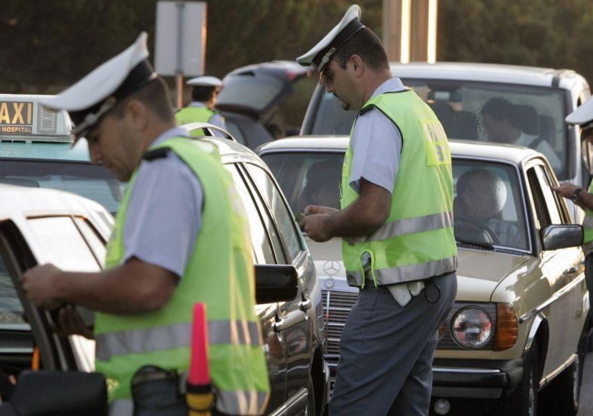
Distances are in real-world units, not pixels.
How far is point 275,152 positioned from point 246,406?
29.8 feet

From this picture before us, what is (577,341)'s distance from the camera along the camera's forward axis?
16101 millimetres

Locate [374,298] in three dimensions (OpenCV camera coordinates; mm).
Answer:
(283, 324, 9276)

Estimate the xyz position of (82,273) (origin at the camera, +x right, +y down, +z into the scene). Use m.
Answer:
(-0.46, 0.14, 5.48)

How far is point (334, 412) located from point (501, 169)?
5200mm

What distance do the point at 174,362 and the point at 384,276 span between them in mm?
3674

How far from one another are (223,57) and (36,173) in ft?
194

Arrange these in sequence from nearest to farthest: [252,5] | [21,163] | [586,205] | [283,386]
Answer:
[283,386]
[21,163]
[586,205]
[252,5]

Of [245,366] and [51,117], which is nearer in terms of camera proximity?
[245,366]

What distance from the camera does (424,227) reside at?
922cm

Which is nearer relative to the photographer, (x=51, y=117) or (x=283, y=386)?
(x=283, y=386)

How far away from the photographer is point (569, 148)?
20124 mm

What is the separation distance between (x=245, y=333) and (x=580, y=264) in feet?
34.5

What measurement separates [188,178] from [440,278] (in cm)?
381

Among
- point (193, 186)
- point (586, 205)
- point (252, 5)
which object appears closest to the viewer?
point (193, 186)

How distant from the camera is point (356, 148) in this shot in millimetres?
9248

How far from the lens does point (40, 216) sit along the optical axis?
6.24m

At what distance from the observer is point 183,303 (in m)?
5.59

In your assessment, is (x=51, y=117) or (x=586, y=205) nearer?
(x=51, y=117)

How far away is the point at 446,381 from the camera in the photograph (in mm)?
12311

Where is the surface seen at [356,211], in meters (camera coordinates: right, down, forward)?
(0.21, 0.01, 9.08)

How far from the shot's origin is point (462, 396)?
12304 millimetres

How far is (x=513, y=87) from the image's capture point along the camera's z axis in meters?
20.6
